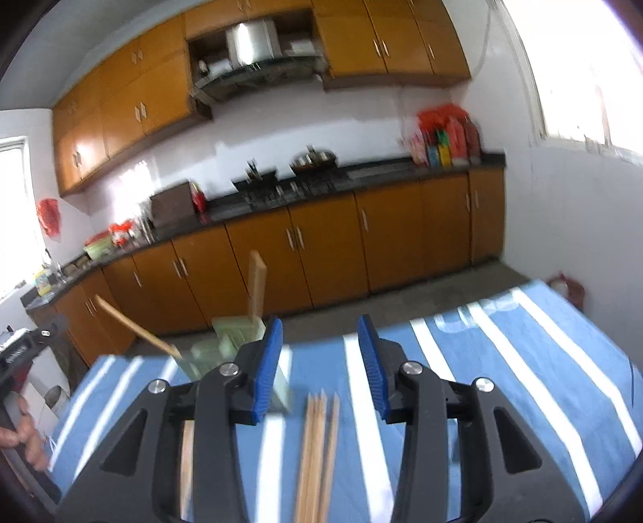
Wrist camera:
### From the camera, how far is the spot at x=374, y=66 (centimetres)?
120.7

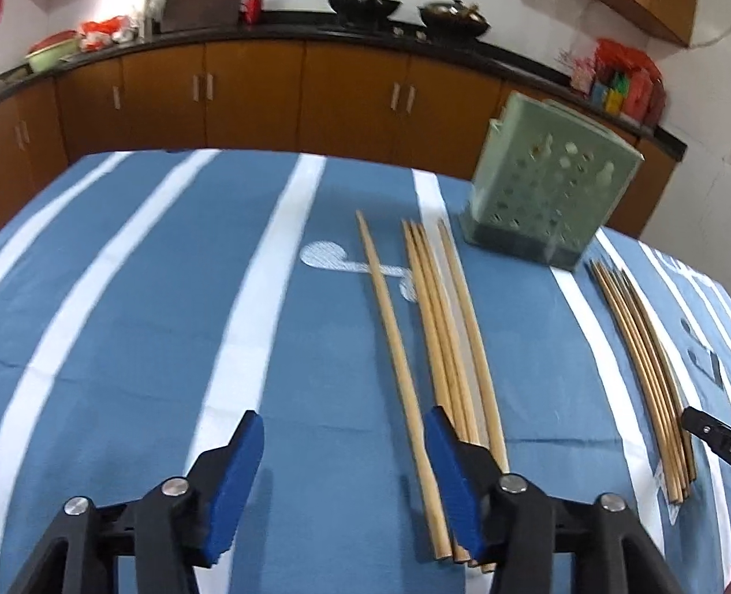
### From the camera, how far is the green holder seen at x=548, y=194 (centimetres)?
26.8

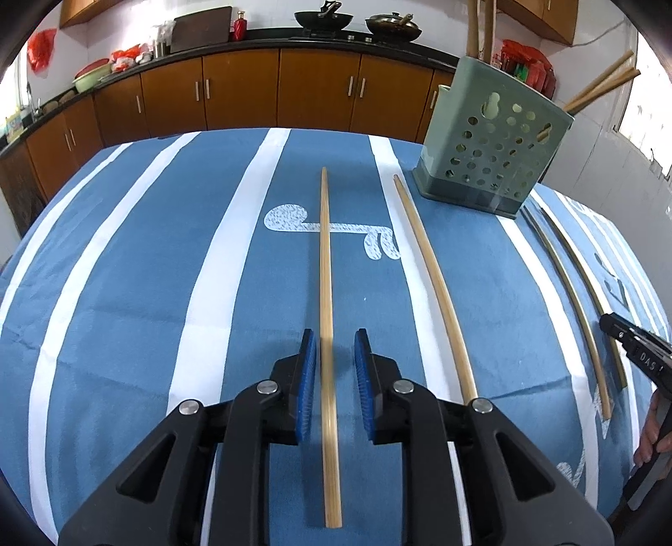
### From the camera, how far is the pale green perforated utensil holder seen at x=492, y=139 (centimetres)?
17.5

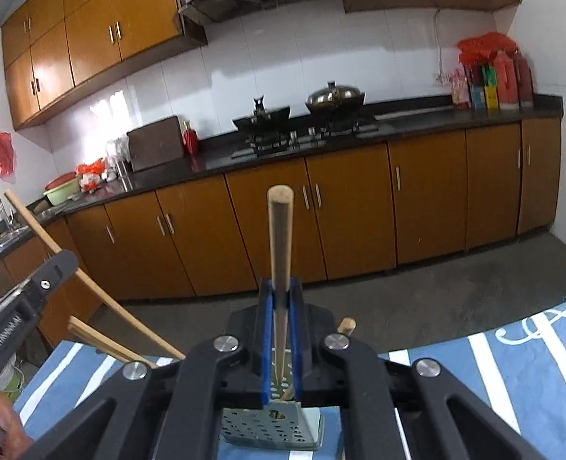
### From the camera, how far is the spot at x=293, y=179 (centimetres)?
132.0

